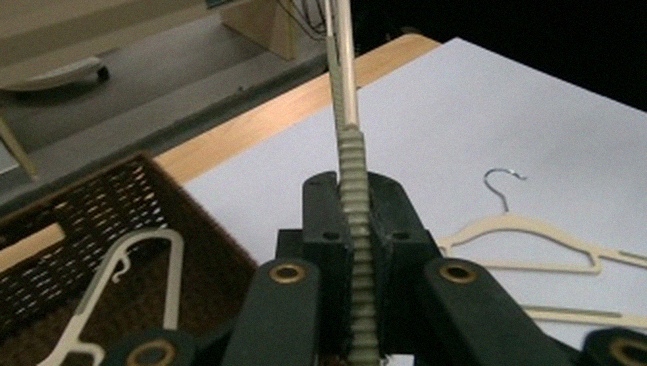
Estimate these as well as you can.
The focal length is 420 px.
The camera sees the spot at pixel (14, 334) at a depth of 37 cm.
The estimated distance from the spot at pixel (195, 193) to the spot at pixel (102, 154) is 116 cm.
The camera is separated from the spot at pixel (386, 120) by 61 cm.
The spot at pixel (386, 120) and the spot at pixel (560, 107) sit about 26 cm from each other.
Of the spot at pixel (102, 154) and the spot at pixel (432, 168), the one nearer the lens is the spot at pixel (432, 168).
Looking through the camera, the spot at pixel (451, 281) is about 7 cm away.
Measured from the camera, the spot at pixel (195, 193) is 51 cm away.
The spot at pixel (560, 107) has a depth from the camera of 63 cm.
